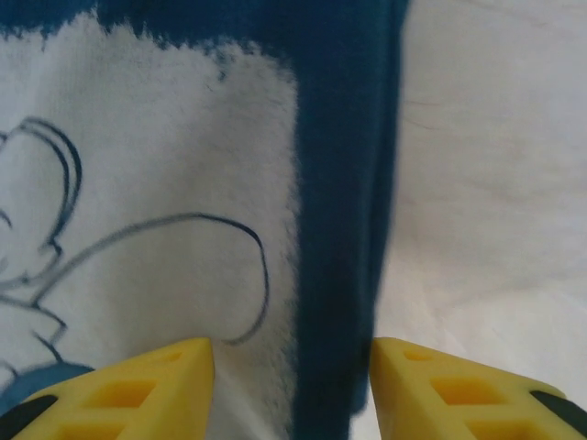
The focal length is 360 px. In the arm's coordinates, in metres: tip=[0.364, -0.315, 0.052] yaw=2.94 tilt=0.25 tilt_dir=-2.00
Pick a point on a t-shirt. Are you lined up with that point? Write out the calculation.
T-shirt: at (196, 147)
Going straight down, the gripper lands at: (288, 337)
Gap right in the picture ≈ -0.024 m
Gap up in the picture ≈ 0.053 m
Picture right, in the arm's axes = (cos(yaw), sin(yaw)) = (cos(2.94), sin(2.94)) = (-0.980, 0.200)
Picture up, in the arm's axes = (-sin(yaw), cos(yaw)) = (-0.200, -0.980)
Move = gap right × picture right + gap up × picture up = -0.024 × (-0.980, 0.200) + 0.053 × (-0.200, -0.980) = (0.013, -0.057) m
Goal = tip + move = (0.364, -0.315) + (0.013, -0.057) = (0.377, -0.372) m
Length of the move = √(0.013² + (-0.057)²) = 0.058 m
Lined up (within 0.02 m)? 0.058 ≥ 0.02, so no
